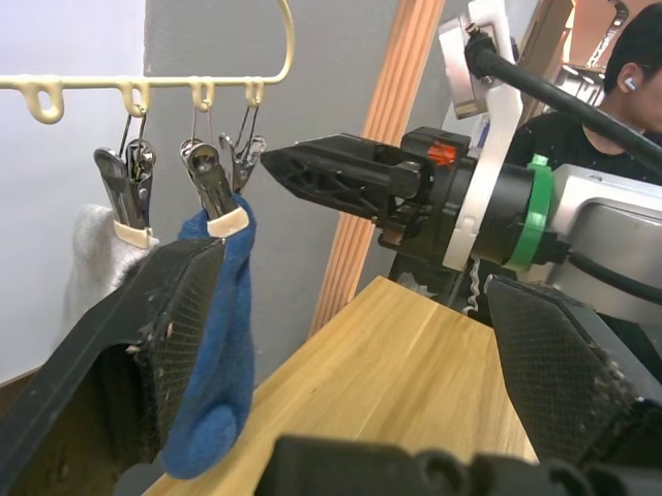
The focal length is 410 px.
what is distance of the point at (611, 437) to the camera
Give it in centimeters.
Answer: Depth: 6.2 cm.
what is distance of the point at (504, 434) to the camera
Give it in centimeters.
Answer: Depth: 38.7 cm.
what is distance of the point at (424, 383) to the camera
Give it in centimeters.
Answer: Depth: 44.2 cm.
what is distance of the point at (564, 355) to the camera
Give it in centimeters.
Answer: Depth: 7.4 cm.
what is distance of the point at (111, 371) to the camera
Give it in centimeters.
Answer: Depth: 6.1 cm.
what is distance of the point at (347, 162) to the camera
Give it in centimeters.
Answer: Depth: 18.0 cm.
